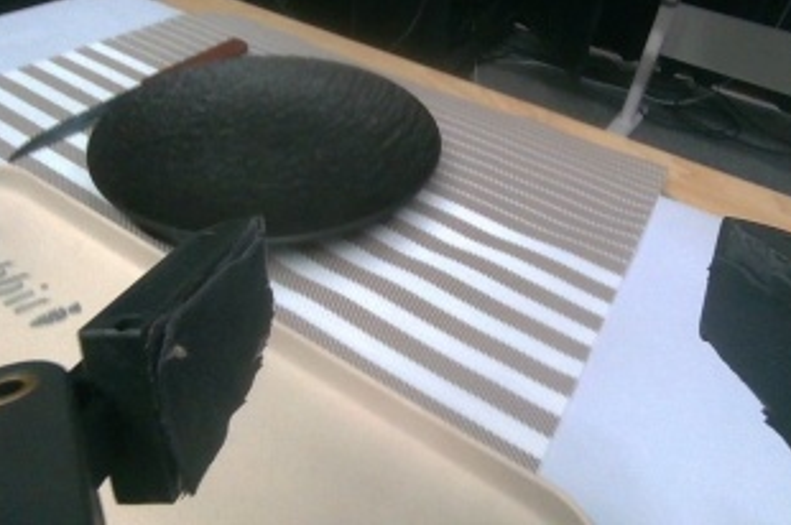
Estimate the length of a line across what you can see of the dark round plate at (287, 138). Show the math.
Real size ~ 20.4 cm
Edges: (88, 149), (440, 149)
Size in pixels = 440 - 88 = 352 px
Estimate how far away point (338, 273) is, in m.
0.29
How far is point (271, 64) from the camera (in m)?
0.42
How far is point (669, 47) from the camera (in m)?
1.58
